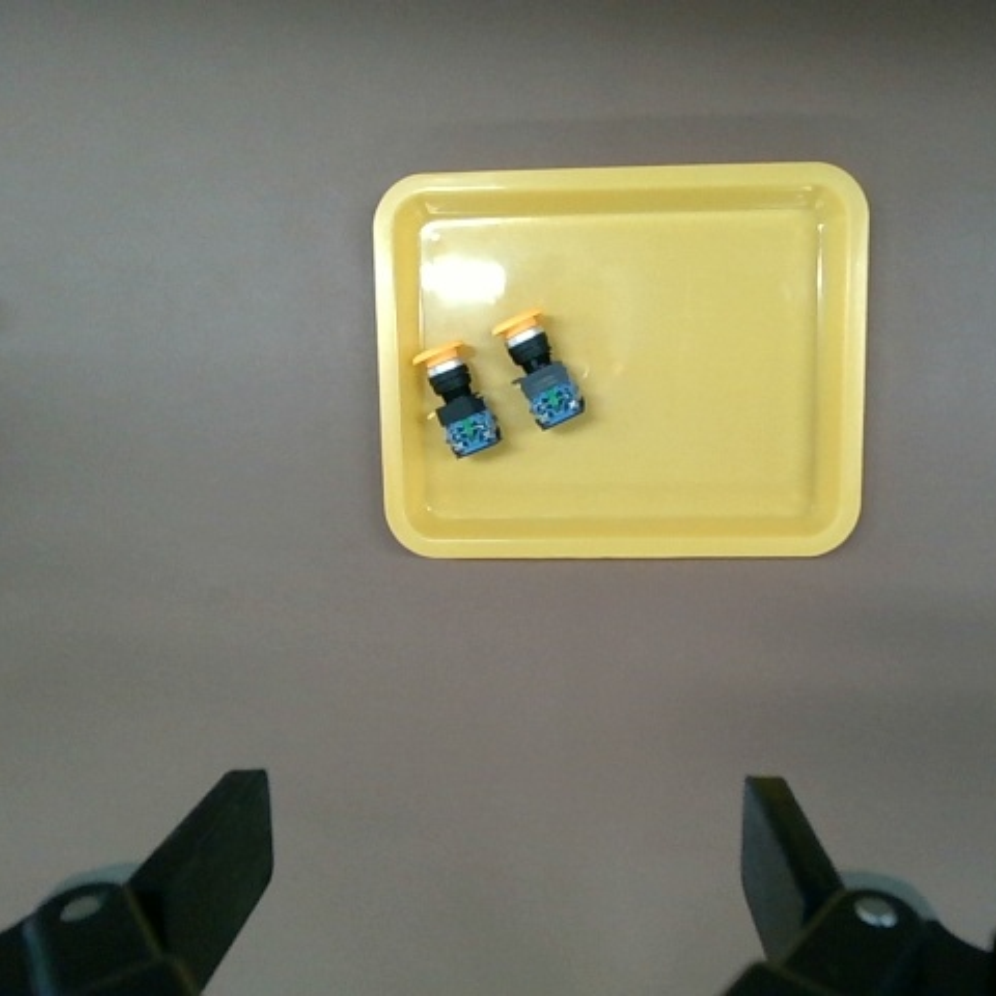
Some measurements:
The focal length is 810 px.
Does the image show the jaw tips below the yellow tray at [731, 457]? yes
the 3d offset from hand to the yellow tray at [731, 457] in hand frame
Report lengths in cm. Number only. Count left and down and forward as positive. -13.3, -4.2, +42.6
